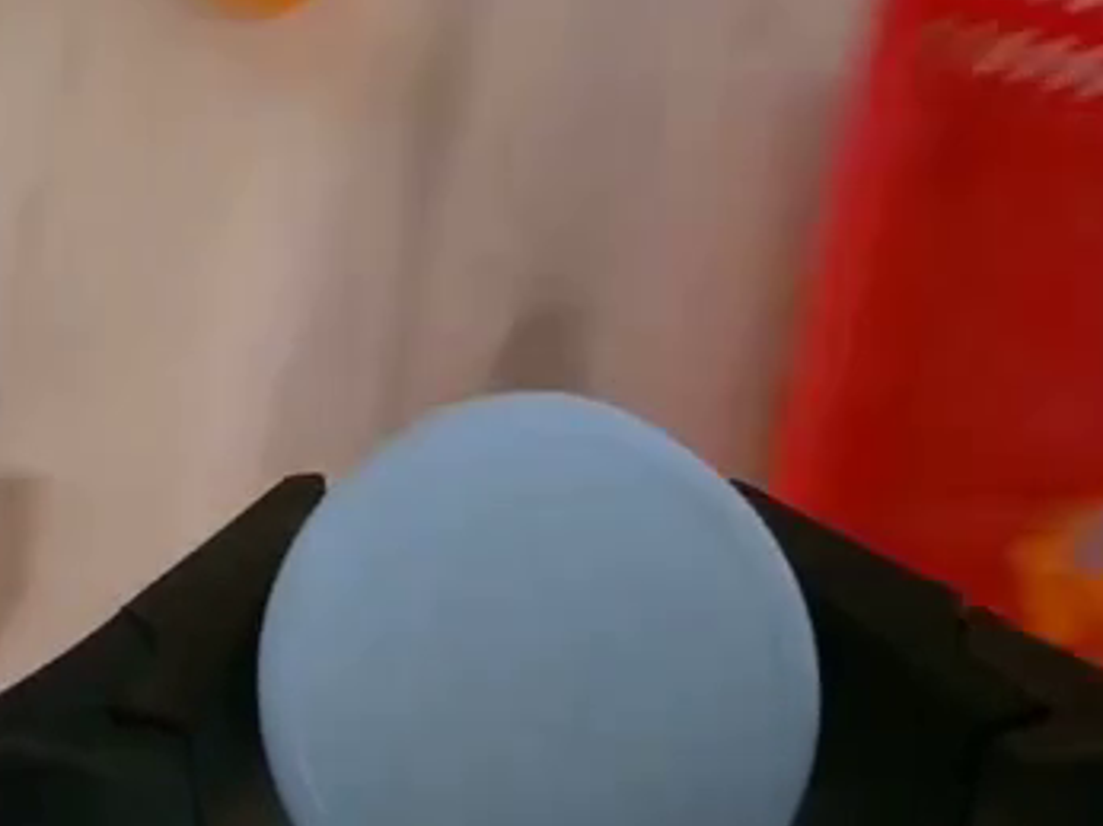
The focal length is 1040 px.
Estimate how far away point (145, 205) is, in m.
0.224
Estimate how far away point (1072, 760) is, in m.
0.053
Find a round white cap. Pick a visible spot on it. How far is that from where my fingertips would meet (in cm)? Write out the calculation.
Where the fingertips would meet: pixel (531, 516), depth ≈ 10.9 cm
Round white cap: pixel (543, 690), depth ≈ 6.7 cm
Ahead = object depth − fingertip depth = 6.7 − 10.9 = -4.2 cm
Right of the fingertips ≈ -0.3 cm
Down from the fingertips ≈ 0.4 cm
Distance = √(ahead² + right² + down²) = √((-4.2)² + (-0.3)² + 0.4²) = 4.2 cm
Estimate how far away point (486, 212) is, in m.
0.218
